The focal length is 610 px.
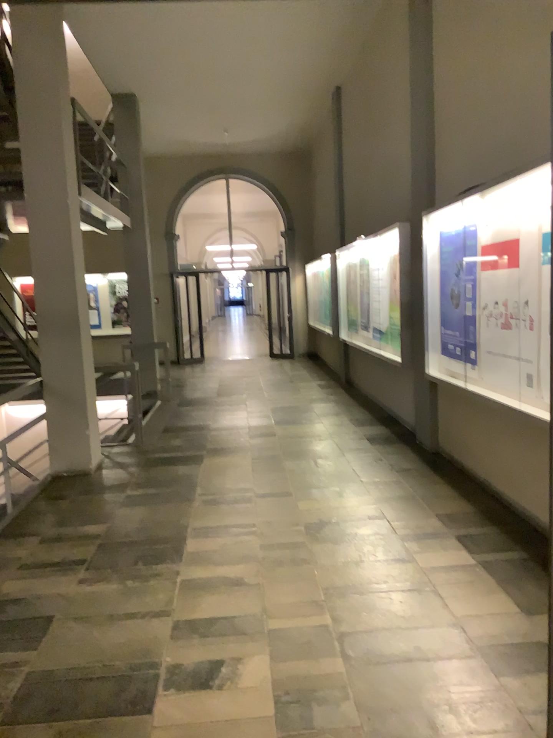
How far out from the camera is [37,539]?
4.12 m

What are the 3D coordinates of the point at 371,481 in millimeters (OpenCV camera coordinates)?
(770, 963, 4883)

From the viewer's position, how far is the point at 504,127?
13.3ft

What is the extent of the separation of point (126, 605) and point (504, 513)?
8.33ft

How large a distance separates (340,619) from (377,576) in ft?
1.61

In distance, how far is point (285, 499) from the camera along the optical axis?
15.2 feet

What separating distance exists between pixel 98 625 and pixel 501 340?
3015 millimetres

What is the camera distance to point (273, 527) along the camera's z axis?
408 centimetres

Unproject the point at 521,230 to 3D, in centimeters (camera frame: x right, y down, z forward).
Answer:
(154, -82, 383)

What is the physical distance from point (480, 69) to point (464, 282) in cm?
153

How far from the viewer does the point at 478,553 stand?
356 centimetres

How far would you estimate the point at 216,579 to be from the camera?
3377 millimetres

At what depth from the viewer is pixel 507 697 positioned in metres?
2.30

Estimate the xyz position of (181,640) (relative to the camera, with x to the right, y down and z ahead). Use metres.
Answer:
(-0.43, 1.28, 2.80)

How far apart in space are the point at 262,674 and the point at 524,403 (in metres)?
2.21

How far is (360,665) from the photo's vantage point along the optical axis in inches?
99.9

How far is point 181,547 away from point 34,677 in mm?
1354

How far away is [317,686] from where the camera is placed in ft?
7.98
